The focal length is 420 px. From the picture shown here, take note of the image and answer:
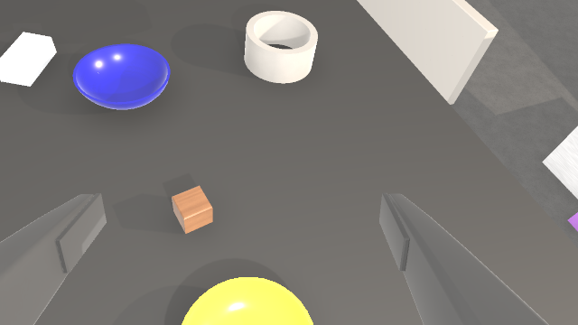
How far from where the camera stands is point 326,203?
1.466 ft

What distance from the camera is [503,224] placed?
462 mm

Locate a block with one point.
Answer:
[26, 59]

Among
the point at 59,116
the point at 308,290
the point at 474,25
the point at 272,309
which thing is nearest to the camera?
the point at 272,309

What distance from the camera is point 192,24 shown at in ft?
2.003

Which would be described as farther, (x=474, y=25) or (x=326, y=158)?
(x=474, y=25)

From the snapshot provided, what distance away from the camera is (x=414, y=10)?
2.001m

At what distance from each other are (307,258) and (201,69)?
296 millimetres

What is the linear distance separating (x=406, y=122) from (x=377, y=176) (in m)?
0.107

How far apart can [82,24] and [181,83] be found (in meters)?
0.180

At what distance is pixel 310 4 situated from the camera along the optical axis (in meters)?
0.687

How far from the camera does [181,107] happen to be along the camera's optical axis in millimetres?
505

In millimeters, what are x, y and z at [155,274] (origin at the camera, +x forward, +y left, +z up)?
(374, 120, -101)

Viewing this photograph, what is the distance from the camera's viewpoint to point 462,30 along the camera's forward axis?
176.9cm

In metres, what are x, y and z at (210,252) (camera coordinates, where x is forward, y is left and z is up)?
(0.394, 0.074, -0.085)

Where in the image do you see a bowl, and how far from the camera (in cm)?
[122, 76], 51.9 cm

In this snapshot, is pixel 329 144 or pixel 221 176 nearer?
pixel 221 176

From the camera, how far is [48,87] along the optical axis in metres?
0.496

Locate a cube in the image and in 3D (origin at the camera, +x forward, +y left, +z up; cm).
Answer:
(192,208), at (38.8, 9.0, -4.3)

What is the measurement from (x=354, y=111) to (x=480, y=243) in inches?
8.57
